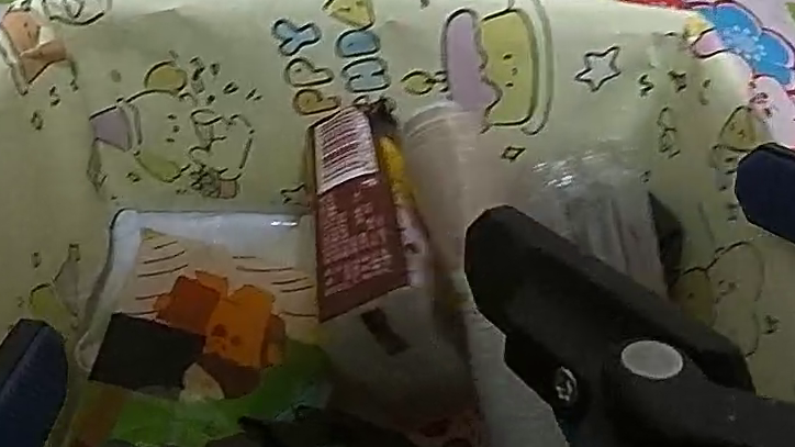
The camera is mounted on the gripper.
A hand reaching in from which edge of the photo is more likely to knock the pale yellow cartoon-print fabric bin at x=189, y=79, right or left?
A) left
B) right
A
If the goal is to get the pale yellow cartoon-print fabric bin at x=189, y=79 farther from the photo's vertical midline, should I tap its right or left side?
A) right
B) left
A
